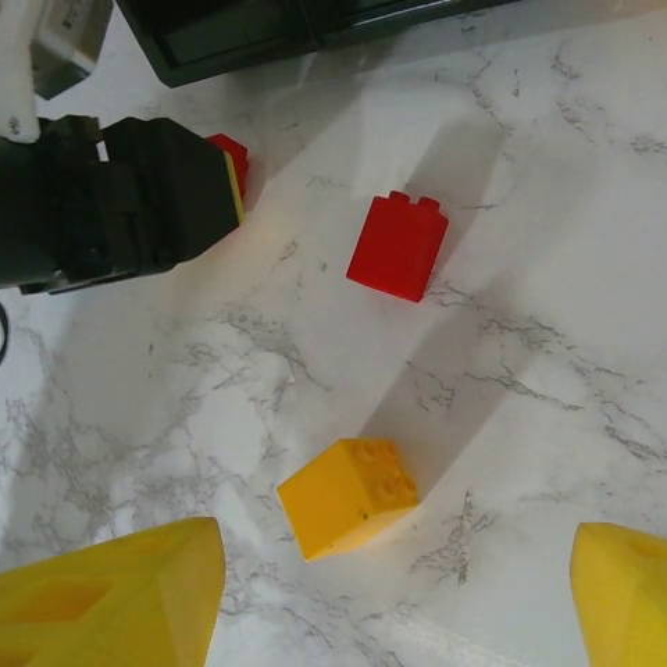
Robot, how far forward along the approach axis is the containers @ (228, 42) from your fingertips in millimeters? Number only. 242
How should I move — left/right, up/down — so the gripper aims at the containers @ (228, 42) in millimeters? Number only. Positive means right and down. (-87, -93)
